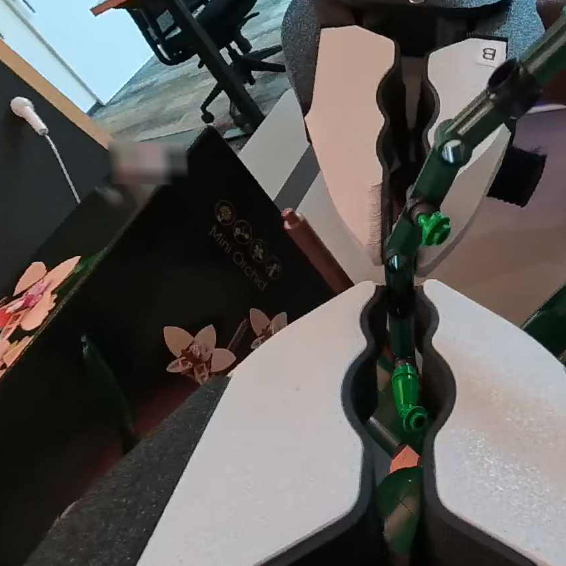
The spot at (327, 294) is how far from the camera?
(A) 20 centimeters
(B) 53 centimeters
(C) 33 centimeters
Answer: (C) 33 centimeters
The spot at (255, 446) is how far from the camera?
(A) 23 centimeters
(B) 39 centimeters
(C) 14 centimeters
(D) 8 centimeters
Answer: (D) 8 centimeters
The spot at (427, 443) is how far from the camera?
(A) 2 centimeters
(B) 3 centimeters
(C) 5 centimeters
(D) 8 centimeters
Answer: (D) 8 centimeters
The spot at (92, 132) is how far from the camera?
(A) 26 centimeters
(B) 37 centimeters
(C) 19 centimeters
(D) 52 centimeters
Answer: (B) 37 centimeters
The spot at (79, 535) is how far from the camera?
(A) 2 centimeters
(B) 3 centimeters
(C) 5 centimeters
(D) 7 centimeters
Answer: (D) 7 centimeters
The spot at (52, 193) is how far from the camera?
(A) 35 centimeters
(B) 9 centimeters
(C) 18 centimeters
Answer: (A) 35 centimeters
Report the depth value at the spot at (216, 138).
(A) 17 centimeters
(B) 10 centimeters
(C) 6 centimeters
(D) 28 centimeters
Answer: (D) 28 centimeters
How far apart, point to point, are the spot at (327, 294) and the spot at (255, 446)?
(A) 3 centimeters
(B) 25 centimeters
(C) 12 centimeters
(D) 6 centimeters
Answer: (B) 25 centimeters
